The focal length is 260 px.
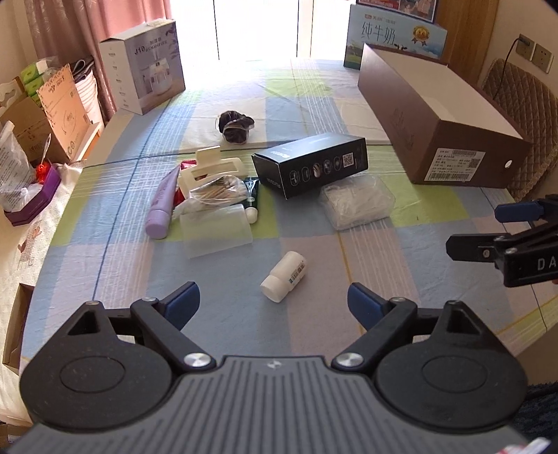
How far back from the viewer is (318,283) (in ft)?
0.837

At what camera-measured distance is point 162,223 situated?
10.77 inches

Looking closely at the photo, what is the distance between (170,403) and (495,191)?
0.530m

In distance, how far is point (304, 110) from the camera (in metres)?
0.464

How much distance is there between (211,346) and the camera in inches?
8.42

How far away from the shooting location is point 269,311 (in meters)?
0.237

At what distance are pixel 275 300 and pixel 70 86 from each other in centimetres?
139.8

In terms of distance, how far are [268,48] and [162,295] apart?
1756 mm

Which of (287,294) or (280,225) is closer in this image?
(287,294)

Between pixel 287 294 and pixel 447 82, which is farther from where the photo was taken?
pixel 447 82

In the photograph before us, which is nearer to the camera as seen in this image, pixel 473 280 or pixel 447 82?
pixel 473 280

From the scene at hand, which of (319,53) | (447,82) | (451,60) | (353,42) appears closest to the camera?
(447,82)

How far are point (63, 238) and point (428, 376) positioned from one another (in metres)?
0.415

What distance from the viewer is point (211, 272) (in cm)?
26.2

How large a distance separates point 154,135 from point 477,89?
67.2 centimetres

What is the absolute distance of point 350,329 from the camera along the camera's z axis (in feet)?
0.732

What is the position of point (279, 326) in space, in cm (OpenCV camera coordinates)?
(0.5, 9.6, 22.7)

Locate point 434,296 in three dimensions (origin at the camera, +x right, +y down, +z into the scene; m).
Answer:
(0.177, 0.081, 0.239)

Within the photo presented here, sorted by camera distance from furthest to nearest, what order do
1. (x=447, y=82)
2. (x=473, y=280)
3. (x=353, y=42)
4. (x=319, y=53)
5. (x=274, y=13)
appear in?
(x=319, y=53) → (x=274, y=13) → (x=353, y=42) → (x=447, y=82) → (x=473, y=280)

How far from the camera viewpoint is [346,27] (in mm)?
1341

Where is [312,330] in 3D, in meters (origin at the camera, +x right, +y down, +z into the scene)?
(0.036, 0.100, 0.224)

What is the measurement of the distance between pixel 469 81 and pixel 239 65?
59.4 centimetres

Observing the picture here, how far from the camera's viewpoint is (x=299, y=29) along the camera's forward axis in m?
1.351
